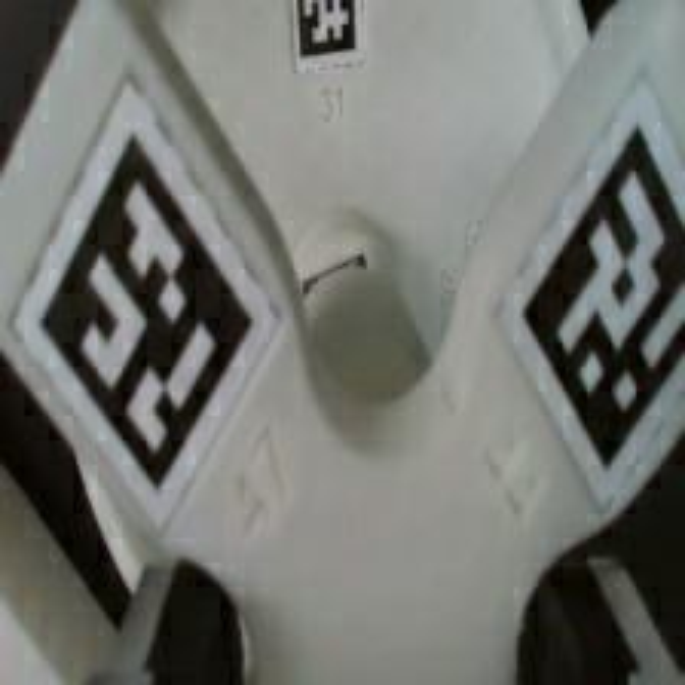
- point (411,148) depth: 18.0 cm
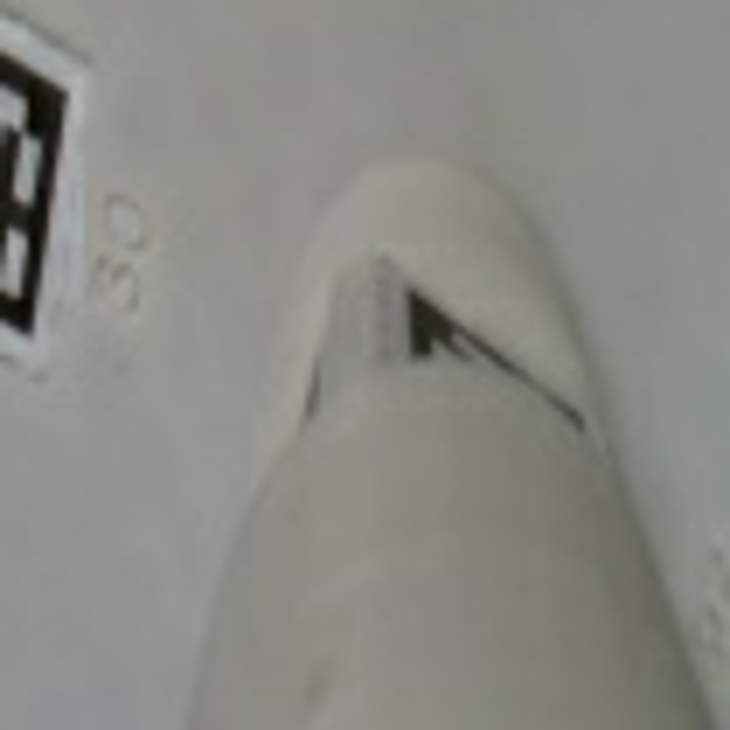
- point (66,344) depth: 15.0 cm
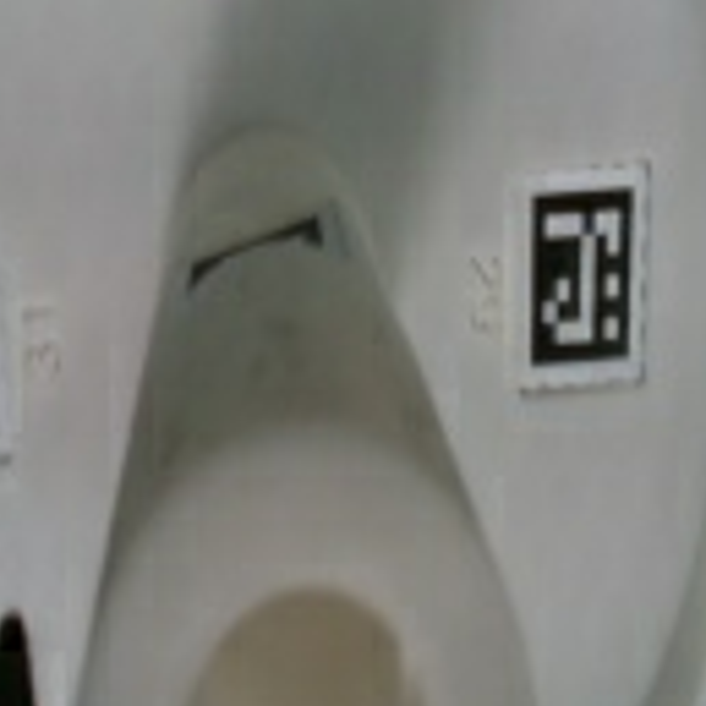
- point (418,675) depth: 8.1 cm
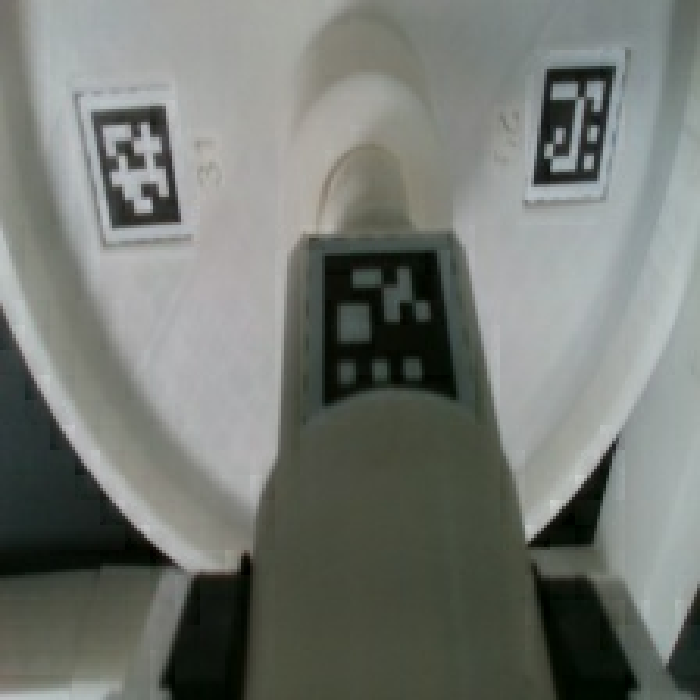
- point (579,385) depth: 17.3 cm
